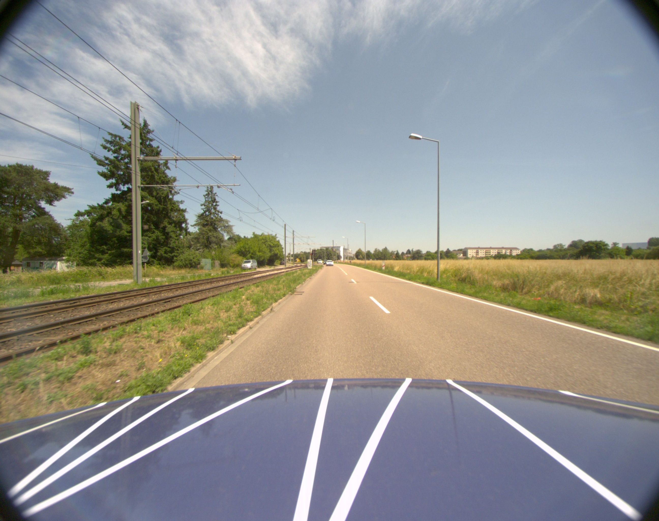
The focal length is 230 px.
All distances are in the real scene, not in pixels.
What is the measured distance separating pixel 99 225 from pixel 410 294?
34.3 metres

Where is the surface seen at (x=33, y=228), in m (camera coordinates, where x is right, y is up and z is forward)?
(-38.14, 4.38, 29.70)

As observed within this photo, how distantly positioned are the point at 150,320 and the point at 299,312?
4111mm

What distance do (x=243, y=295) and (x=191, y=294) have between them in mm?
3035

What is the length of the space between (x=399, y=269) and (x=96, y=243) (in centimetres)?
4049

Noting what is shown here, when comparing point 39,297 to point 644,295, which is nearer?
point 644,295

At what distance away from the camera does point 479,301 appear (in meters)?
8.74

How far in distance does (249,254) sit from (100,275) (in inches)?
1327

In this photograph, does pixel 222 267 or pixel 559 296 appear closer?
pixel 559 296

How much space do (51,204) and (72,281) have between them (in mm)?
28888

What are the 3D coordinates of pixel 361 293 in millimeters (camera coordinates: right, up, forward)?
(1537, -1515, 11421)

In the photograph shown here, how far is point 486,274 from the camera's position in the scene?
12.3 meters

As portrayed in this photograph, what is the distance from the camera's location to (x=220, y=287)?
1459cm

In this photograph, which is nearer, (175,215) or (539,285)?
(539,285)

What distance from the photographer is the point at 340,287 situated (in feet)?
47.3

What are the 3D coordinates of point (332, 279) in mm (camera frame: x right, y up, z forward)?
(141, -1411, 19425)

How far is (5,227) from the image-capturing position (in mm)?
26877

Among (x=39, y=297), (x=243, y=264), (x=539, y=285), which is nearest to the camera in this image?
(x=539, y=285)

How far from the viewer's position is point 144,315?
7395 millimetres

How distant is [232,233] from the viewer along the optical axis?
66553mm

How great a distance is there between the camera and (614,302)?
591cm

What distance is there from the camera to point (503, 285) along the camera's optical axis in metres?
9.86

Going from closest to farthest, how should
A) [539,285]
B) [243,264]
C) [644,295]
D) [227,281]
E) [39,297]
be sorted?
[644,295], [539,285], [39,297], [227,281], [243,264]
